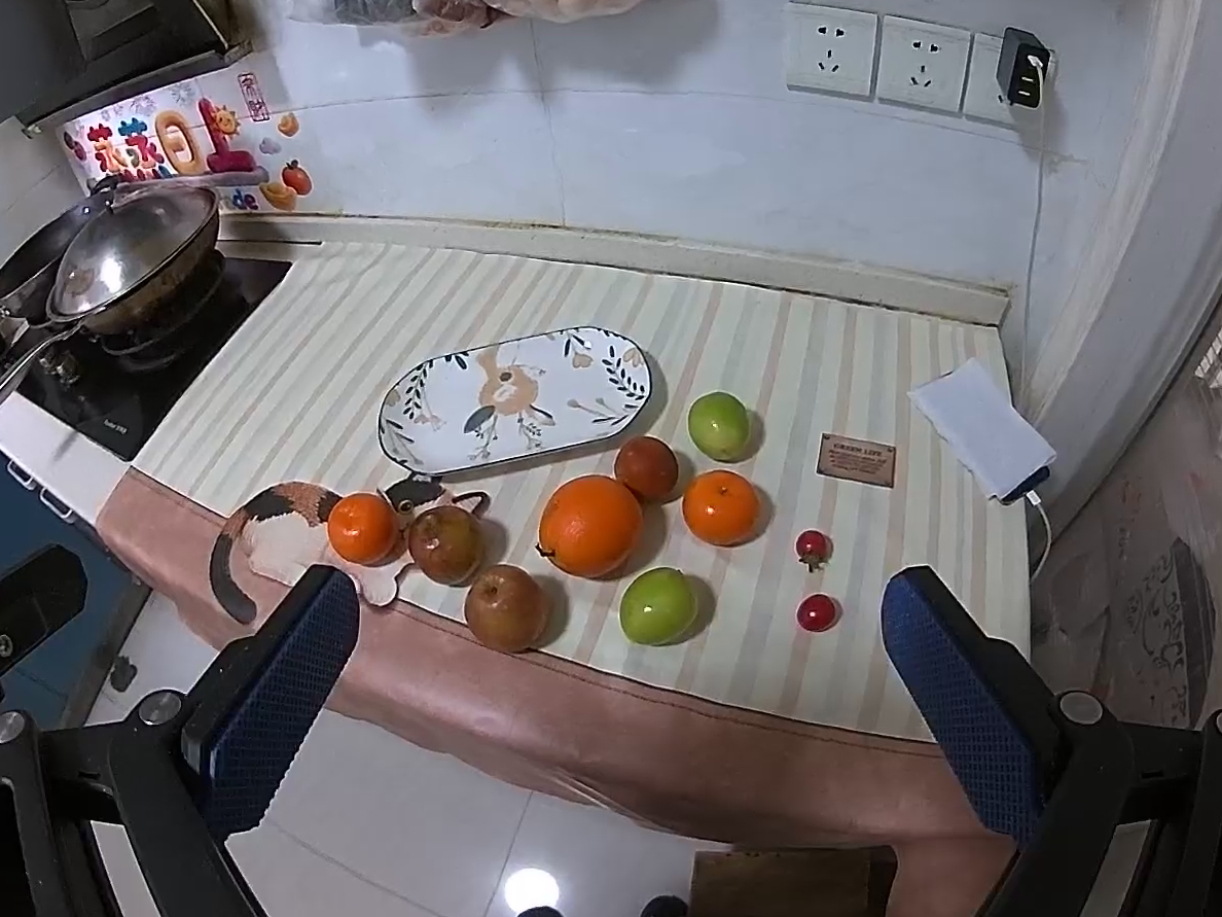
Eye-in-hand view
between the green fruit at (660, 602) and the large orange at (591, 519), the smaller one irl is the green fruit.
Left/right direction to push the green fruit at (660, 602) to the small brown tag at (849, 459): right.
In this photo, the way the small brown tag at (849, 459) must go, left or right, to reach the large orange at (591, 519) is left.
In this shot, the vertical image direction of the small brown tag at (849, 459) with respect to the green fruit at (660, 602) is up.
